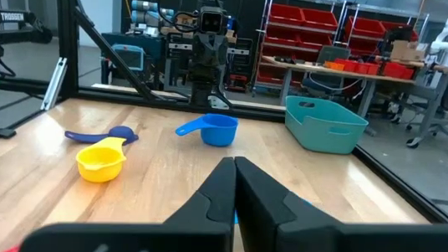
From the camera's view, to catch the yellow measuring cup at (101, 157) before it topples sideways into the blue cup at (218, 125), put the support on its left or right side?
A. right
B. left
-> A. right
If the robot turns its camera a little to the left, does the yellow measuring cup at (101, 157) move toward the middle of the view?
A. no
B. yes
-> B. yes
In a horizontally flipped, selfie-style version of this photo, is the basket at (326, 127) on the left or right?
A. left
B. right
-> A. left
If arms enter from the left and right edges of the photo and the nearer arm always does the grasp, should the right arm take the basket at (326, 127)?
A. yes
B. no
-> A. yes
